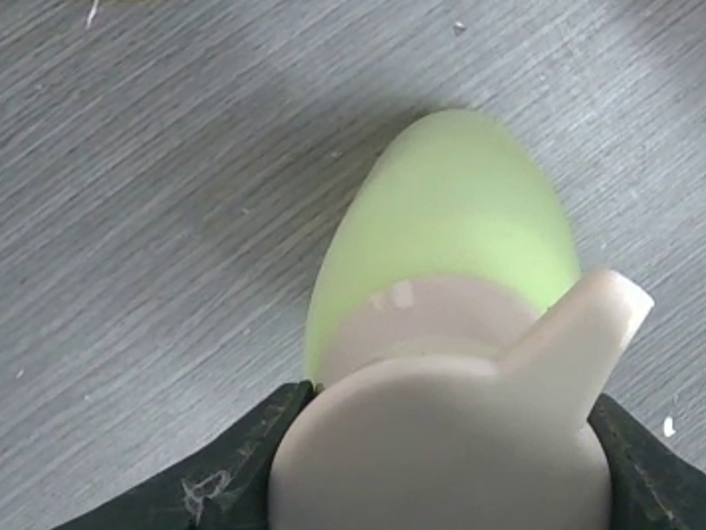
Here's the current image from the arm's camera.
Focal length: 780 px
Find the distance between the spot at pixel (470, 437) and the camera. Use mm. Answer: 107 mm
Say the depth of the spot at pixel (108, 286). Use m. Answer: 0.271 m
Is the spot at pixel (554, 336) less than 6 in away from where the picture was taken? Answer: Yep
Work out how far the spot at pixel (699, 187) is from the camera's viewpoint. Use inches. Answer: 11.6 in
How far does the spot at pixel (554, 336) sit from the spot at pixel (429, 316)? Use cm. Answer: 3.3 cm
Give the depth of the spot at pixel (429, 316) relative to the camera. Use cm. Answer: 14.0 cm
